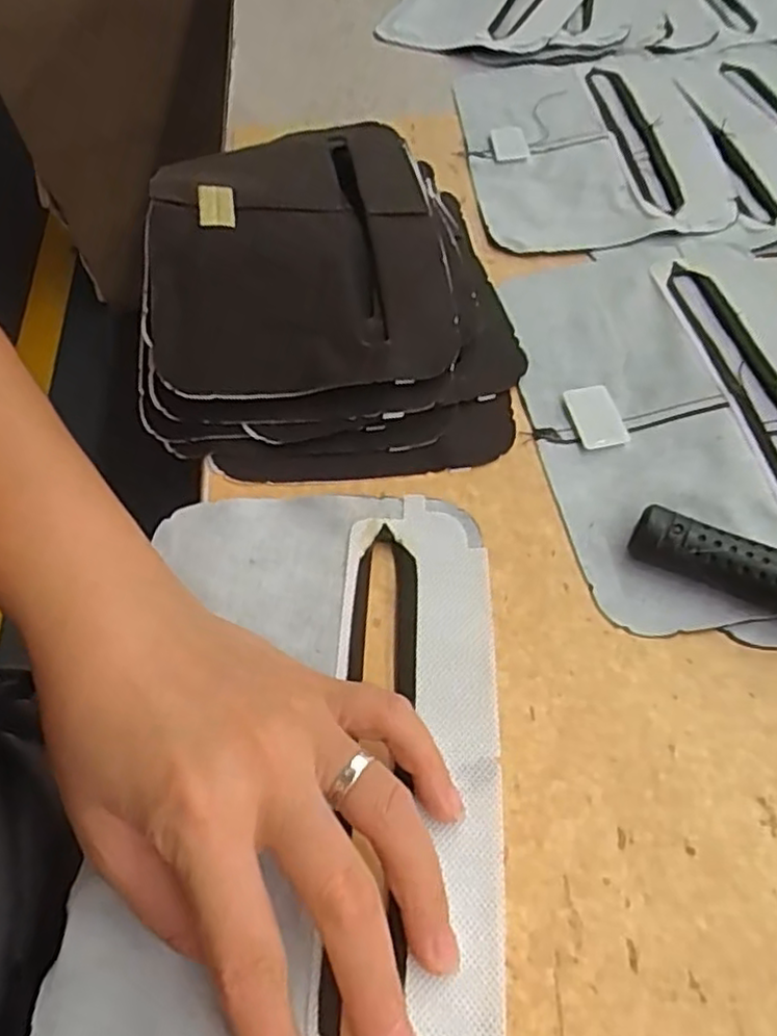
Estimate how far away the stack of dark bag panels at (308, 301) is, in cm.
33.4
